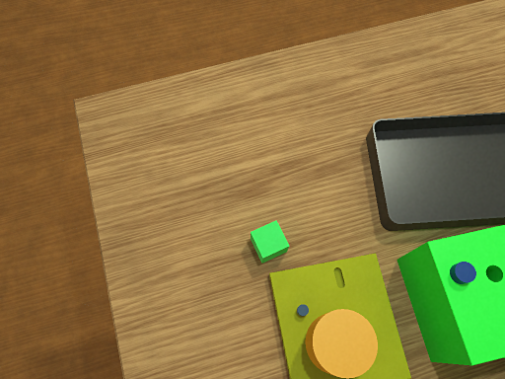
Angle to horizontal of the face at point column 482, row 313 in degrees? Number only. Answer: 0
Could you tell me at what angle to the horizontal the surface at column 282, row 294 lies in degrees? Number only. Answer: 0
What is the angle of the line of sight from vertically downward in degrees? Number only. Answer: 20
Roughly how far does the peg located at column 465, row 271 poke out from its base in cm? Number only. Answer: 1
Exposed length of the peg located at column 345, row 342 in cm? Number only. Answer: 4
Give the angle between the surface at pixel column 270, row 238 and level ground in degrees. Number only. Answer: 0
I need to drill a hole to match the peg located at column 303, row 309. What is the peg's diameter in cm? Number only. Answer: 1
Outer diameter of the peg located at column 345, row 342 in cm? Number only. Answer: 5
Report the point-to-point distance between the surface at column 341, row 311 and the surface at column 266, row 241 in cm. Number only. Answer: 9
